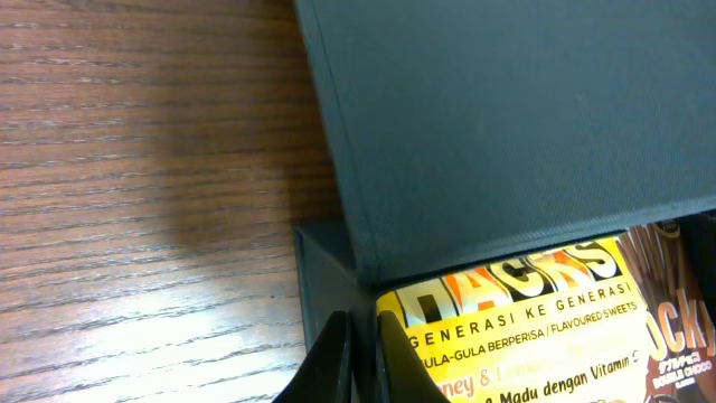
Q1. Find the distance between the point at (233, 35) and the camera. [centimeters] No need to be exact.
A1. About 13 cm

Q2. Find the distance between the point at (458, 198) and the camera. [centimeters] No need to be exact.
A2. About 8 cm

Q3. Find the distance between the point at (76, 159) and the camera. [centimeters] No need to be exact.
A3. About 12 cm

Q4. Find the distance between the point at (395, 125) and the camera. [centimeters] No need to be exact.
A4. About 8 cm

